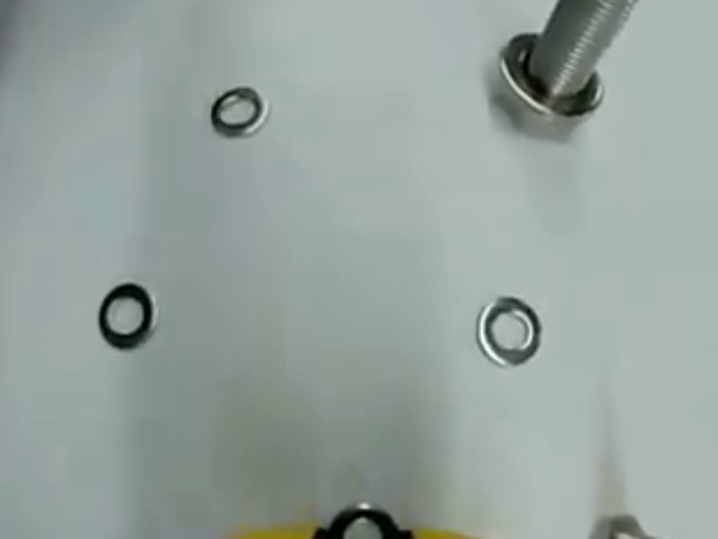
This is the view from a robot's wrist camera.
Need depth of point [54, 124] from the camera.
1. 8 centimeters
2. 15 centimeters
2.
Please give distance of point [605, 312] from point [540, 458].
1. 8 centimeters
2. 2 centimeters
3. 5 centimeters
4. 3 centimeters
3.
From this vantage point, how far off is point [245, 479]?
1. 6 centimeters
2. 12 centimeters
2.
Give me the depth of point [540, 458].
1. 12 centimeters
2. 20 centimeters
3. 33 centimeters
1.
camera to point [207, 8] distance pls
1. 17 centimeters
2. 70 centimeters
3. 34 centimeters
1.
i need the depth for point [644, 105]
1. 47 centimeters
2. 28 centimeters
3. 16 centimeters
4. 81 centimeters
3.
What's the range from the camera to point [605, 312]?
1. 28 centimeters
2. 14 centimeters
2.
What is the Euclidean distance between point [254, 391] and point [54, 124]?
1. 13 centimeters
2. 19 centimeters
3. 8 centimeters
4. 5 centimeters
1.
